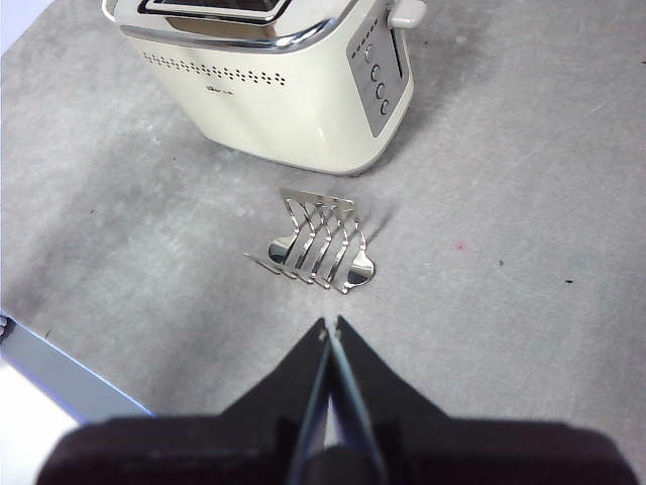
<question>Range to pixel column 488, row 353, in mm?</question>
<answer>359</answer>
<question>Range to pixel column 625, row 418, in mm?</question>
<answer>314</answer>
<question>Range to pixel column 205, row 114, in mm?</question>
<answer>475</answer>
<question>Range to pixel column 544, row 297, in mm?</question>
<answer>366</answer>
